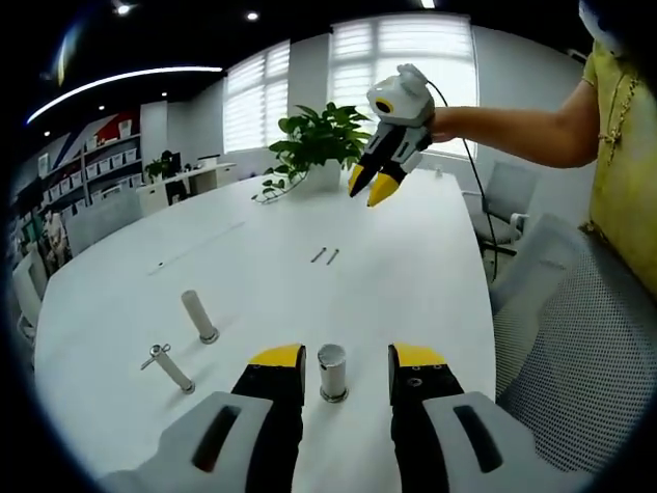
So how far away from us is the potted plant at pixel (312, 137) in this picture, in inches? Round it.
28
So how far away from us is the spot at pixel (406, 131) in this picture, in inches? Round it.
10
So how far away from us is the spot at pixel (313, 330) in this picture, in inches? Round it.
9
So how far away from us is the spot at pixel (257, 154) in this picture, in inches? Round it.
124
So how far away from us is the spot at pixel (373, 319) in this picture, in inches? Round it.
10
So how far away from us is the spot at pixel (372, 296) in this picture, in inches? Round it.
11
